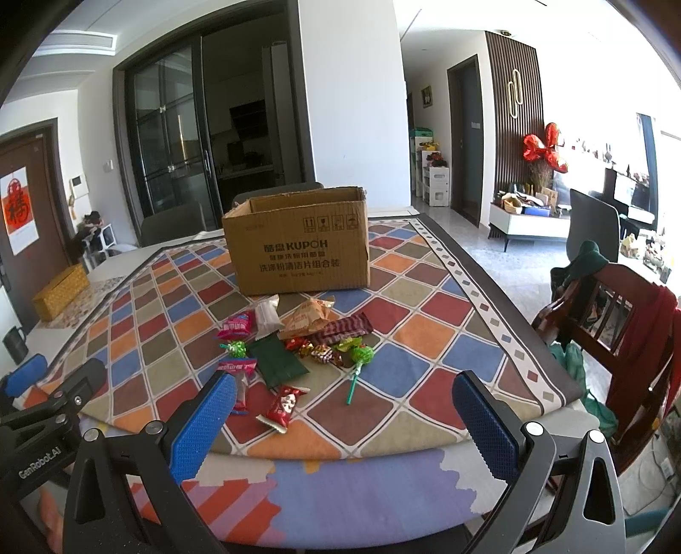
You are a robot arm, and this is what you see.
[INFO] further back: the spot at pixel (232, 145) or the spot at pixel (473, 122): The spot at pixel (232, 145).
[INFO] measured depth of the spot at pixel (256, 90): 2.33 meters.
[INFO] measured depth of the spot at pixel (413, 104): 3.86 meters.
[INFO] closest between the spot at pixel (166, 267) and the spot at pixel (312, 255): The spot at pixel (312, 255).
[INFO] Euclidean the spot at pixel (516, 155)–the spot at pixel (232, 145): 3.61 meters.
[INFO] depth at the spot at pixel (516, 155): 1.95 meters.
